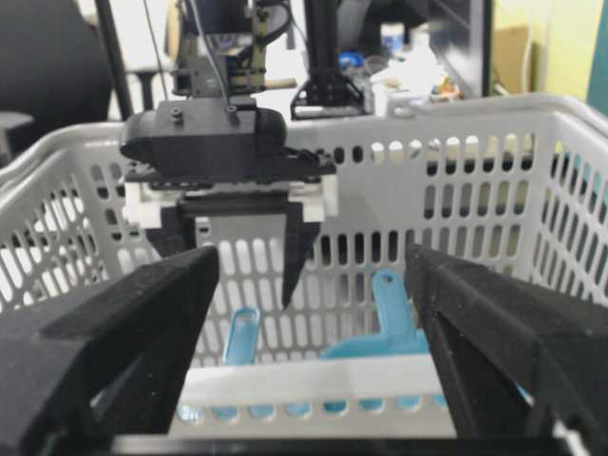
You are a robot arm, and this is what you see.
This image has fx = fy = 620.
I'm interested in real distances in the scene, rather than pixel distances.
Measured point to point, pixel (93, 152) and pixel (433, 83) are 87.0 cm apart.
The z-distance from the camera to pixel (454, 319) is 11.8 cm.
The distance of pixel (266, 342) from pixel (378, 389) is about 31.5 cm.
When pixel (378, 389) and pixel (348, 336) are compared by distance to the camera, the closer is pixel (378, 389).
